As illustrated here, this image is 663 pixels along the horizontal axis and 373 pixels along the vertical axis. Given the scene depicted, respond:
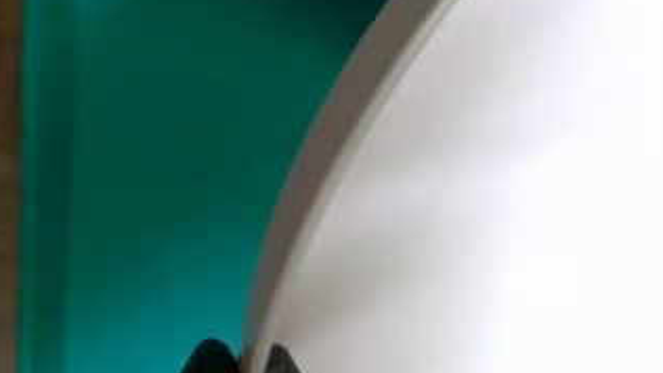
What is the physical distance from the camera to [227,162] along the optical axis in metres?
0.26

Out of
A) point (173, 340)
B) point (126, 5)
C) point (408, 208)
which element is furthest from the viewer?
point (173, 340)

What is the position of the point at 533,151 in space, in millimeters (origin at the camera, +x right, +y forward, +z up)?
(30, 106, 5)

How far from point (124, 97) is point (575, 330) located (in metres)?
0.17

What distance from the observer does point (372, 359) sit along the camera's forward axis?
0.358ft

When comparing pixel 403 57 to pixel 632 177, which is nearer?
pixel 403 57

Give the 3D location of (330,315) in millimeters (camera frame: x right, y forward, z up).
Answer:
(-1, 101, -18)

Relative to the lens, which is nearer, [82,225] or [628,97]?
[628,97]

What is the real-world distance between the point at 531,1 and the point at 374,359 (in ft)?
0.19

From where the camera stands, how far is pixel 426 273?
0.11 metres

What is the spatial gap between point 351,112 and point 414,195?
0.079ft

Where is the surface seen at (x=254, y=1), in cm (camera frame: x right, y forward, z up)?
(-2.8, 24.1, 6.7)

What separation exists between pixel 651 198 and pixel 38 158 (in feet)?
0.62

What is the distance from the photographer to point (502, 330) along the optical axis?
0.12m

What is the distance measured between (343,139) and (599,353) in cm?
8.8

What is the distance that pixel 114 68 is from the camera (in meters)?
0.24

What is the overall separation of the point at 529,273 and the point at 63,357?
0.686 feet

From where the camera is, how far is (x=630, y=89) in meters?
0.11

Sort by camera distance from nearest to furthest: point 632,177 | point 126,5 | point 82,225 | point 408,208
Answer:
1. point 408,208
2. point 632,177
3. point 126,5
4. point 82,225

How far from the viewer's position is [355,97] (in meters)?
0.08

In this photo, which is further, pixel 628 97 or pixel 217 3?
pixel 217 3

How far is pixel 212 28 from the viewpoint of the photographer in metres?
0.24

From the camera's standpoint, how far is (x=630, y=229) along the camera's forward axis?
128 millimetres
